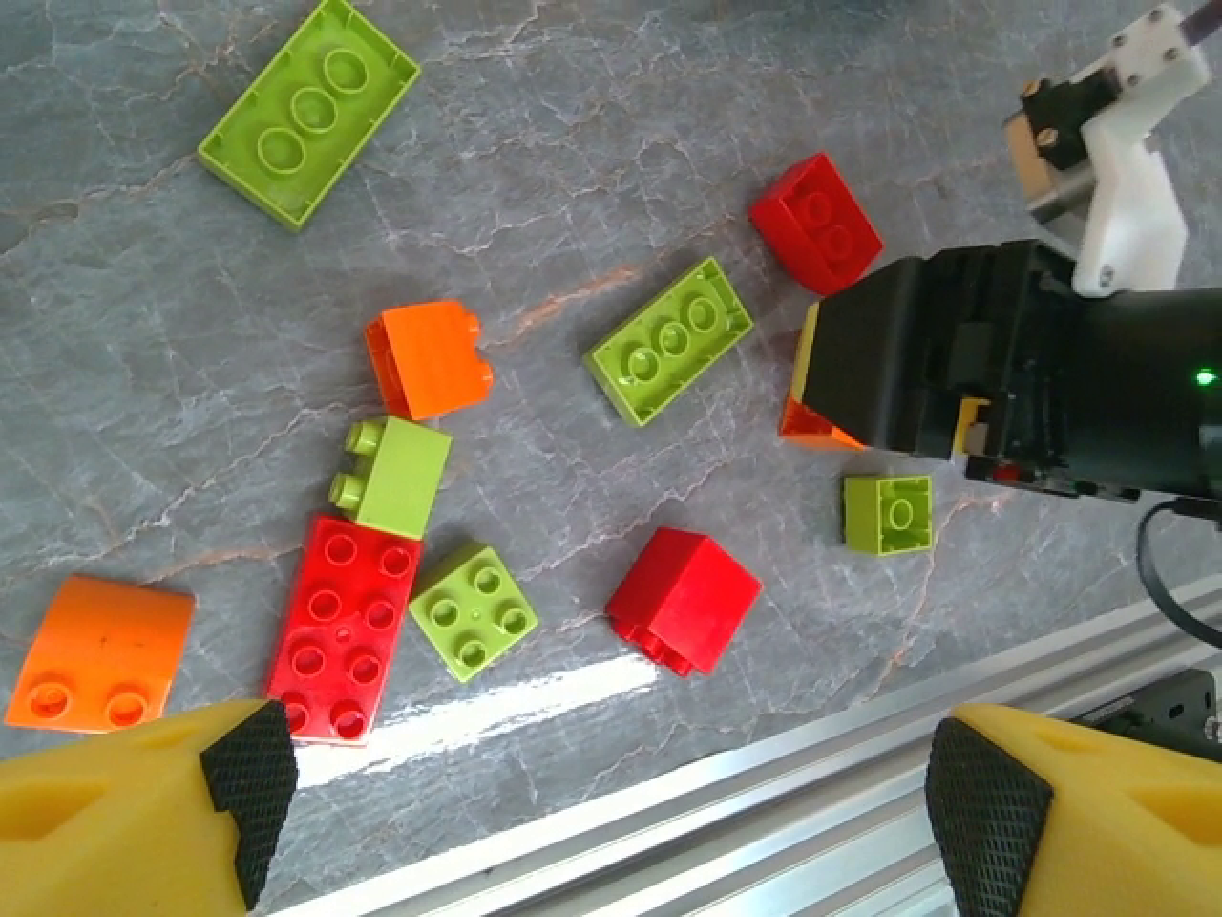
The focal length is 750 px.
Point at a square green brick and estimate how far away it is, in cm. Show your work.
Position in the image: (472, 612)
Edges: (441, 567), (501, 651)
Size in the image = sqrt((501 - 441)^2 + (651 - 567)^2) = 103 px
Actual size: about 3.3 cm
Depth = focal length * actual size / size in the image = 750 * 3.3 / 103 = 24.0 cm
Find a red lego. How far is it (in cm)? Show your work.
Position in the image: (680, 602)
Edges: (648, 654), (720, 548)
Size in the image = sqrt((720 - 648)^2 + (654 - 548)^2) = 128 px
Actual size: about 4.4 cm
Depth = focal length * actual size / size in the image = 750 * 4.4 / 128 = 25.8 cm
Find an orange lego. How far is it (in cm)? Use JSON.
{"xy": [104, 658], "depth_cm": 18.3}
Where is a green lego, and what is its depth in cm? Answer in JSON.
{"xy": [287, 142], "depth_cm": 21.6}
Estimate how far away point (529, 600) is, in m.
0.262
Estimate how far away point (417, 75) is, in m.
0.227
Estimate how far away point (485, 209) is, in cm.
25.2
